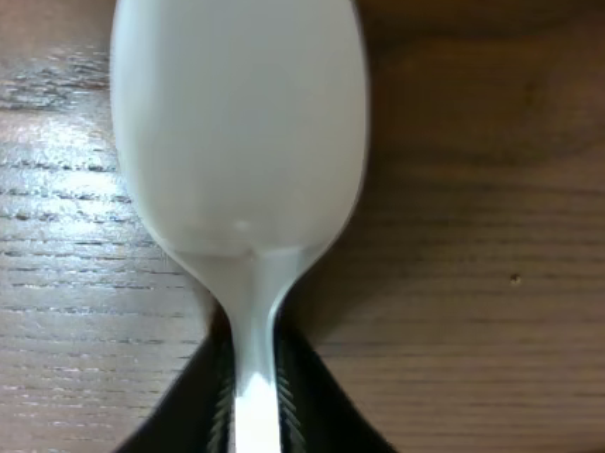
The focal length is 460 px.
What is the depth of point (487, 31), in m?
0.063
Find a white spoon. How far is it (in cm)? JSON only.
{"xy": [240, 67], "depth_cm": 6.3}
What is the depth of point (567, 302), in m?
0.089
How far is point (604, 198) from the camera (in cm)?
7.7
